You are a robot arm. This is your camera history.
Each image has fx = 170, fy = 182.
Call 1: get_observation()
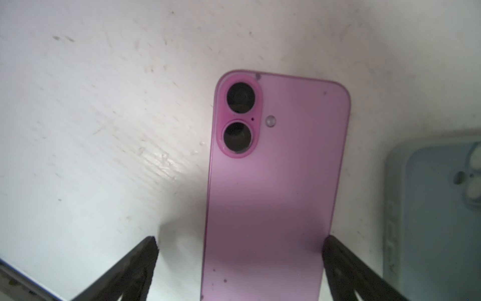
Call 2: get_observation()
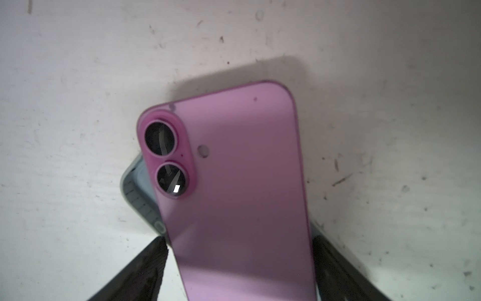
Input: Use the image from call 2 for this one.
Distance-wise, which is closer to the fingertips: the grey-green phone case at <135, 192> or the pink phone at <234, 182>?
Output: Between the grey-green phone case at <135, 192> and the pink phone at <234, 182>, the closer to the fingers is the pink phone.
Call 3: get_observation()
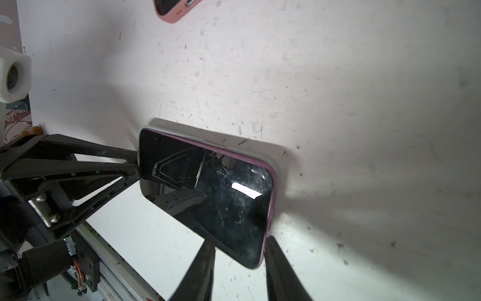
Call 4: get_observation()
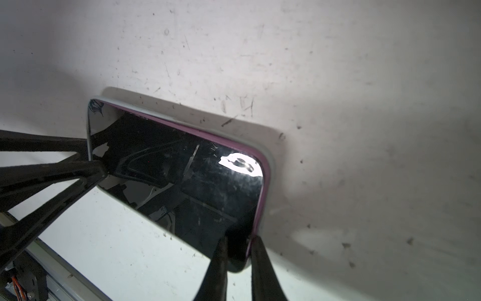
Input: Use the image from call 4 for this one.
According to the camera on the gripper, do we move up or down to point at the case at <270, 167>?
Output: In image space, the end effector points at the case at <270, 167> after moving up.
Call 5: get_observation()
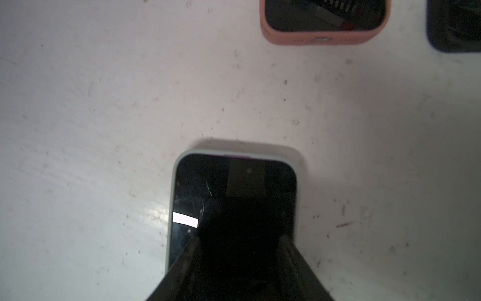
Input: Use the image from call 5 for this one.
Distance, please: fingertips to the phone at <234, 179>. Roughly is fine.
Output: The separation between the fingertips and the phone at <234, 179> measures 35 mm.
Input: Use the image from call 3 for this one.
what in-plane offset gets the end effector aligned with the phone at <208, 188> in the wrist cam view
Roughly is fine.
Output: In the wrist camera view, aligning the jaws with the phone at <208, 188> takes a move of 23 mm left and 2 mm up.
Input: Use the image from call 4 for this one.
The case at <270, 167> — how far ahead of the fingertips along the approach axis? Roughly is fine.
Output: Depth-wise, along the approach, the case at <270, 167> lies in front of the fingers by 14 mm.
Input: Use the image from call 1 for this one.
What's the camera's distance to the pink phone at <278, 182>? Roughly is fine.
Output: The pink phone at <278, 182> lies at roughly 97 mm from the camera.
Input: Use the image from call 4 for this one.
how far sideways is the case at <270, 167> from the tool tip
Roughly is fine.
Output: The sideways correction needed to align the end effector with the case at <270, 167> is 18 mm right.
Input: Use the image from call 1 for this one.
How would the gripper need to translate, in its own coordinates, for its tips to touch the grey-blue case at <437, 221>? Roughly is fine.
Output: My fingers reach the grey-blue case at <437, 221> once I move 124 mm right, 2 mm up and 12 mm forward.
